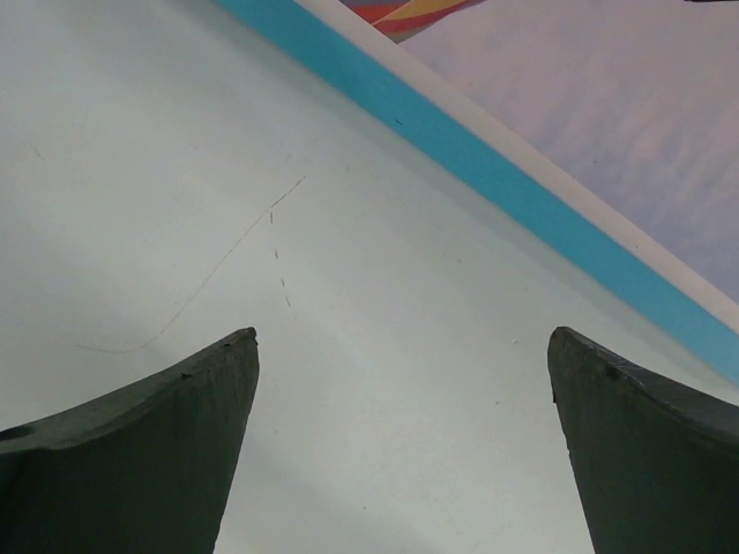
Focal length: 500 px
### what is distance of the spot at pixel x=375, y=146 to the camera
24.5 centimeters

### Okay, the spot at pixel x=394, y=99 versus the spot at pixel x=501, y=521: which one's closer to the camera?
The spot at pixel x=394, y=99

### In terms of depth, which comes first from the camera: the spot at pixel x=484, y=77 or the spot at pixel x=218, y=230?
The spot at pixel x=484, y=77

